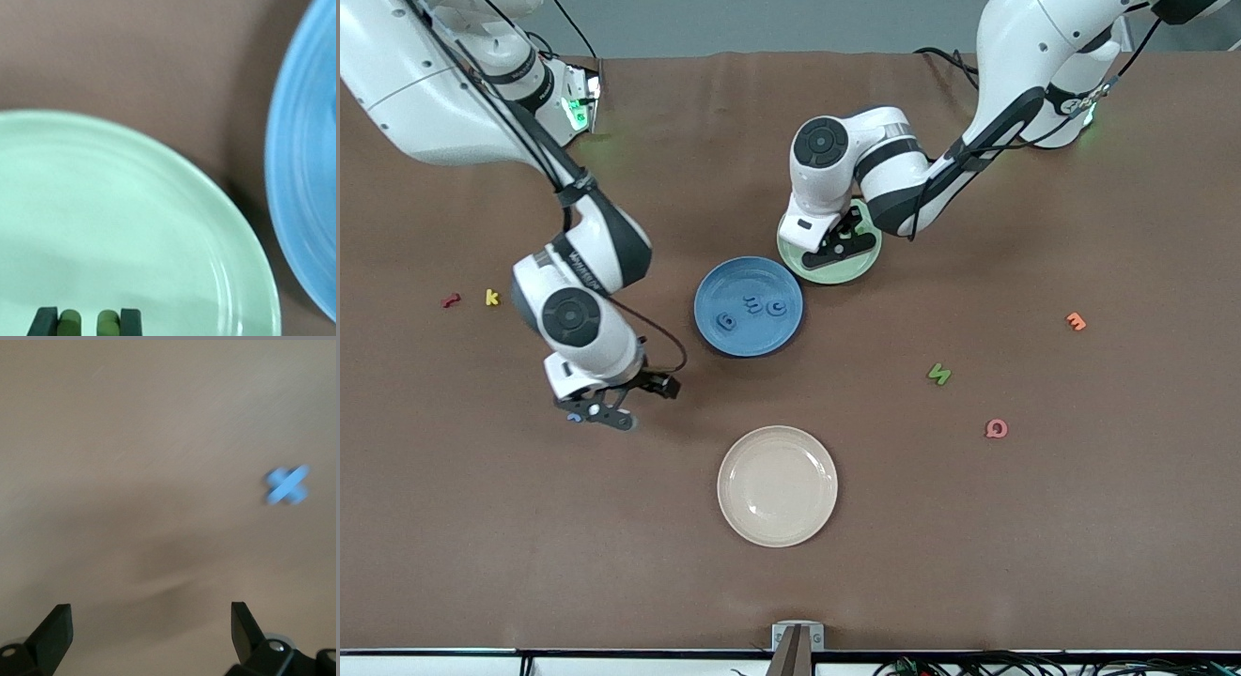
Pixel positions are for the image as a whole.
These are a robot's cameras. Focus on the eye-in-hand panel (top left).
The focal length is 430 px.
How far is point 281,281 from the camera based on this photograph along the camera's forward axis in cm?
20.4

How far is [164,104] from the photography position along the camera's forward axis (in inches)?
7.20

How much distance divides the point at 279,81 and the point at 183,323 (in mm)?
117

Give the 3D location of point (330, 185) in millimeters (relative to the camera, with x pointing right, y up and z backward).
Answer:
(67, -8, -187)

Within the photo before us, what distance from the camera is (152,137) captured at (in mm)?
186

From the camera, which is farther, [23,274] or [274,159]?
[23,274]

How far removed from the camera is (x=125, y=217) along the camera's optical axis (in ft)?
0.62

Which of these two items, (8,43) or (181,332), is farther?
(181,332)

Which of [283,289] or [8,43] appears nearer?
[8,43]

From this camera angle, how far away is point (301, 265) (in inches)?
6.84

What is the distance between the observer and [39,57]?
176 mm

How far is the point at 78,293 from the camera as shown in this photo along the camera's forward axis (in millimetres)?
197

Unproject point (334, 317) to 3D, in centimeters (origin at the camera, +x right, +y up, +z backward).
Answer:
(6.6, -6.0, -17.6)

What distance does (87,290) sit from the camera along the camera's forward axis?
0.647 ft

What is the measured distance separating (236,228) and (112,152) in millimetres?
58
